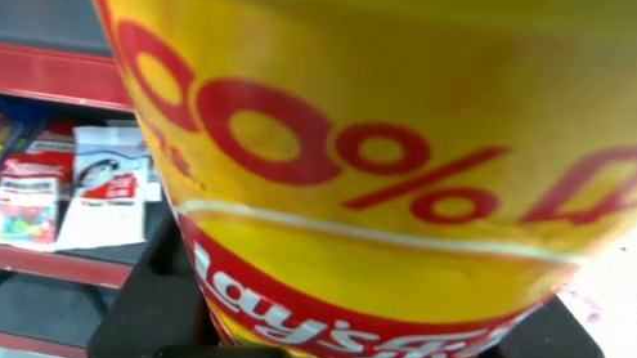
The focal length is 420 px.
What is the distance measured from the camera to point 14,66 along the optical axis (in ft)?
1.025

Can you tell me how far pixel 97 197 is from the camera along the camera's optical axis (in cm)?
67.1

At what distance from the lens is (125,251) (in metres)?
0.659

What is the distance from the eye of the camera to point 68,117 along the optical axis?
0.806 m

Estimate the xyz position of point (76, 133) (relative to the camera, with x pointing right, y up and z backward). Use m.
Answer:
(-0.432, 0.081, -0.715)

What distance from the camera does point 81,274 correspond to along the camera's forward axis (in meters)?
0.666

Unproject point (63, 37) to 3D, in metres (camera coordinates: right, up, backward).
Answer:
(-0.199, 0.110, -0.310)

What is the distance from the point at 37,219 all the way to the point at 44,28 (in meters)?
0.459

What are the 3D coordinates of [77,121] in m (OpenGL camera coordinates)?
(-0.484, 0.114, -0.805)

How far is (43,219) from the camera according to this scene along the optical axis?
658 mm

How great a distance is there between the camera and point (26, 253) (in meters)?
0.647

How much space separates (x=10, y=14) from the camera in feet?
1.067

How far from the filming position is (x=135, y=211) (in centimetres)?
67.4
